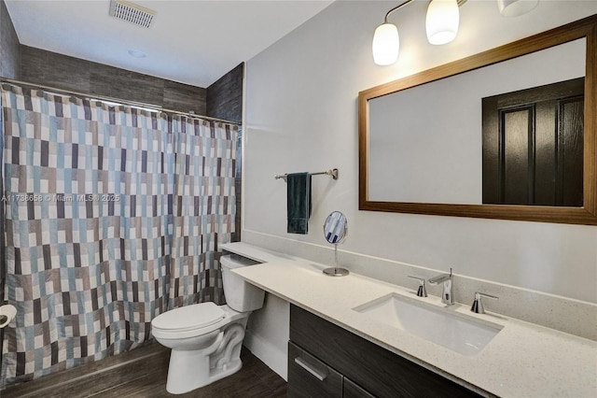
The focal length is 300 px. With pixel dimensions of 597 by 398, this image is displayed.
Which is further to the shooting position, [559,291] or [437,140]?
[437,140]

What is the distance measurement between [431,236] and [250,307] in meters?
1.36

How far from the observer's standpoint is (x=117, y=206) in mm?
2193

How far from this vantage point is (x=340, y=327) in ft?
3.56

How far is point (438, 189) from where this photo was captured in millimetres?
1288

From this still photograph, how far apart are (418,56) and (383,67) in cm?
18

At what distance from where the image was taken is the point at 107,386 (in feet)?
6.20

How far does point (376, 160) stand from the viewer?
4.98 ft

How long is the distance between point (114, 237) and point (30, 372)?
0.95 meters

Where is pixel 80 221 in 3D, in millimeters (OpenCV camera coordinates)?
(-1506, 158, 2043)

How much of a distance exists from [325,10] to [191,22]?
0.92m

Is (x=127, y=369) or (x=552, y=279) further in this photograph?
(x=127, y=369)

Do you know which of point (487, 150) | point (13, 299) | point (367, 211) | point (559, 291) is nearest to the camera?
point (559, 291)

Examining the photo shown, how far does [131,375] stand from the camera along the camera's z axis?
2.00 metres

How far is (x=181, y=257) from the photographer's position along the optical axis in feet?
7.95

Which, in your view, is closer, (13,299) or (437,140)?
(437,140)

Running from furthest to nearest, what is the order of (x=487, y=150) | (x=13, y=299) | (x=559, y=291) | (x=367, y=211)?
1. (x=13, y=299)
2. (x=367, y=211)
3. (x=487, y=150)
4. (x=559, y=291)

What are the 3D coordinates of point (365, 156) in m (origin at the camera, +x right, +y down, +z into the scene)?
(0.35, -0.22, 1.55)

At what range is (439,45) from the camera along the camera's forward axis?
4.19ft

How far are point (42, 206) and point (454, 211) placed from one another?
240 cm

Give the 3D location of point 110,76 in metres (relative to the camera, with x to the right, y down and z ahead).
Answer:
(-1.72, -1.12, 2.71)

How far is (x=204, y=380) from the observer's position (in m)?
1.92

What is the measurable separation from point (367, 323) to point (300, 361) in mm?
415
